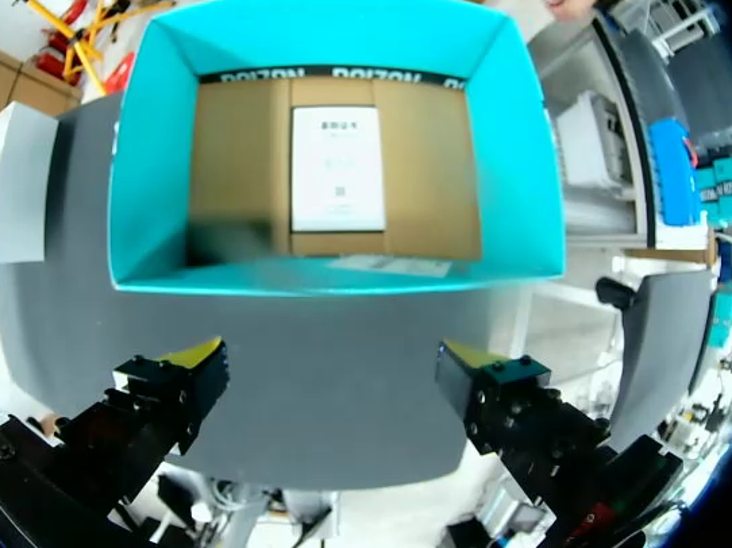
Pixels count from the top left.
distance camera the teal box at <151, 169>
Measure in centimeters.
24.9 centimeters
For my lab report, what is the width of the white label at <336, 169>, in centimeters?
11.1 centimeters
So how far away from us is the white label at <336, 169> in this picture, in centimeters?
34.5 centimeters
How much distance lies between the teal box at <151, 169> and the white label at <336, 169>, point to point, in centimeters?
21.7 centimeters
